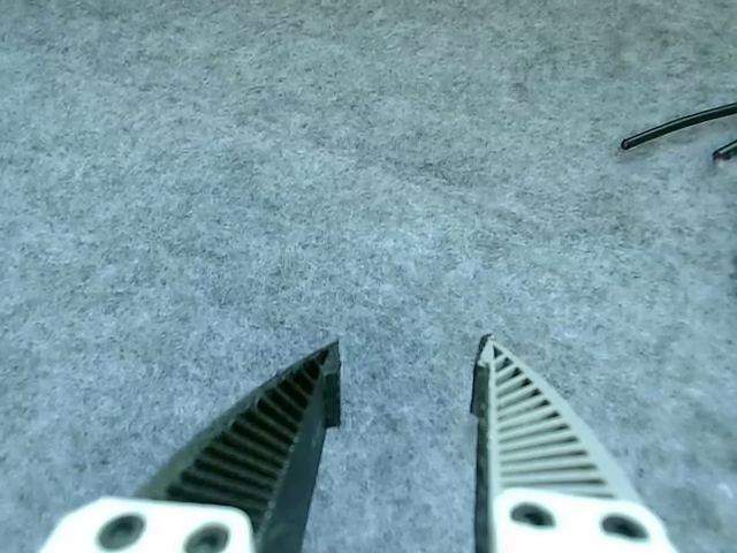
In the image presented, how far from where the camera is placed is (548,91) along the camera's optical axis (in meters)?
0.212

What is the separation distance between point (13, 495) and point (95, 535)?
5.03 inches

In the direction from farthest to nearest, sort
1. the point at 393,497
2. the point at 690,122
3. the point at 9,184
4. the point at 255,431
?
the point at 9,184
the point at 690,122
the point at 393,497
the point at 255,431

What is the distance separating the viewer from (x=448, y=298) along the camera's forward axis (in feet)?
0.577

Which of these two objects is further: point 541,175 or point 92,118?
point 92,118

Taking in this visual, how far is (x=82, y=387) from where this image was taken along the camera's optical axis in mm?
180

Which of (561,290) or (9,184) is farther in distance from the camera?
(9,184)

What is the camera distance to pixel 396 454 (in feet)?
0.508

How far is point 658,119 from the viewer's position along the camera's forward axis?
0.198 m

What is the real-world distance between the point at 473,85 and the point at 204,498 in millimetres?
193

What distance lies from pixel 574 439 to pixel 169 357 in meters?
0.137

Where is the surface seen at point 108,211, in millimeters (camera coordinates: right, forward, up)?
(-108, 215, 28)

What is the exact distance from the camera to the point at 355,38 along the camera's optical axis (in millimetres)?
244

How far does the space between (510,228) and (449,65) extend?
0.088m

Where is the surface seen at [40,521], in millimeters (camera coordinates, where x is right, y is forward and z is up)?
(-102, 160, -75)

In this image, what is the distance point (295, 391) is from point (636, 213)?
0.137 metres

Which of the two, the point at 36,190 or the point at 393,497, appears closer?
the point at 393,497

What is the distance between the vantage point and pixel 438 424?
157 mm

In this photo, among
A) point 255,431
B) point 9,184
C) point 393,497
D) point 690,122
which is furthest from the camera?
point 9,184

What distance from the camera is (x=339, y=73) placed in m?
0.235

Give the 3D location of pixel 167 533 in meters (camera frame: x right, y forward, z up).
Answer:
(-0.027, 0.070, -0.034)

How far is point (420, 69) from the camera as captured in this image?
228 millimetres

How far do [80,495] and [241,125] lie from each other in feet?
0.505
